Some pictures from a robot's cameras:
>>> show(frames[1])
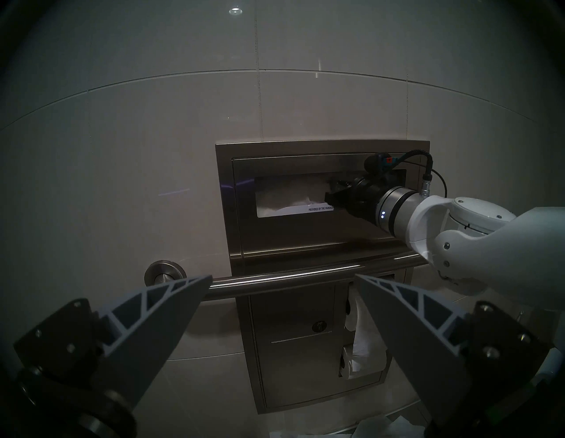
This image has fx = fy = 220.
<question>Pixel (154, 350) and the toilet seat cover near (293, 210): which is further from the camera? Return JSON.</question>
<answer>{"result": "toilet seat cover near (293, 210)"}</answer>
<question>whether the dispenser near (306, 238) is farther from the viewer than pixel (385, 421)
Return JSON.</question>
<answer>{"result": false}</answer>
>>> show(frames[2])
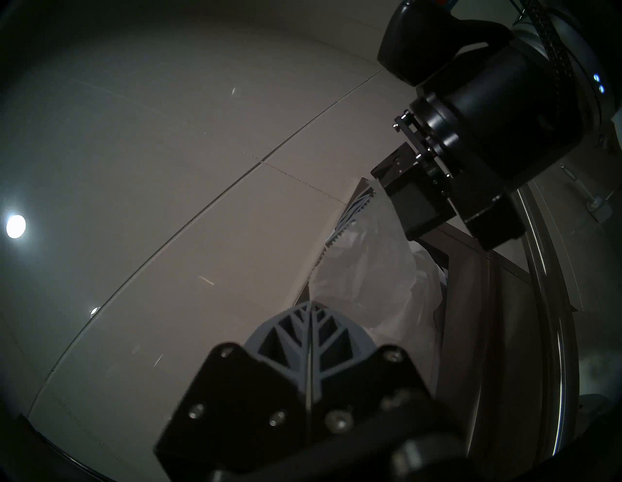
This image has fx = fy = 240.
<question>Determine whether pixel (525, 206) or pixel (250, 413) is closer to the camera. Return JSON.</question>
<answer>{"result": "pixel (250, 413)"}</answer>
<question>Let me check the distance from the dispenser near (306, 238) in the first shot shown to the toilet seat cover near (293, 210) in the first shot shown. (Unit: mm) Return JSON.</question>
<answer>{"result_mm": 65}</answer>
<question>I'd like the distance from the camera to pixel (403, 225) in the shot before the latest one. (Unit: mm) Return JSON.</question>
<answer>{"result_mm": 272}</answer>
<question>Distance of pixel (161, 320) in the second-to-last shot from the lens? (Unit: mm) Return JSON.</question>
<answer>{"result_mm": 69}</answer>
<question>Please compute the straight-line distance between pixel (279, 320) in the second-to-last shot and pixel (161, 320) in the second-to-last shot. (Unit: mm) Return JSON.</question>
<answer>{"result_mm": 452}</answer>
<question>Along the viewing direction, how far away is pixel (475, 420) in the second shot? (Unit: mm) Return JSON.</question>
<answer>{"result_mm": 164}</answer>
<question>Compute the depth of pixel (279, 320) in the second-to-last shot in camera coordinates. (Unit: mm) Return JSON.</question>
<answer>{"result_mm": 475}</answer>
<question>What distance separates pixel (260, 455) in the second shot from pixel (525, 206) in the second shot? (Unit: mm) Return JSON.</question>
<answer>{"result_mm": 426}</answer>
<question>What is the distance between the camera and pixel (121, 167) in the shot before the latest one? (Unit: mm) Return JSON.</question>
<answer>{"result_mm": 337}</answer>
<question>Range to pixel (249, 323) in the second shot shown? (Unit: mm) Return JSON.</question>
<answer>{"result_mm": 173}</answer>
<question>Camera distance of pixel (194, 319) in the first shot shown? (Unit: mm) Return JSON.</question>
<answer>{"result_mm": 445}</answer>
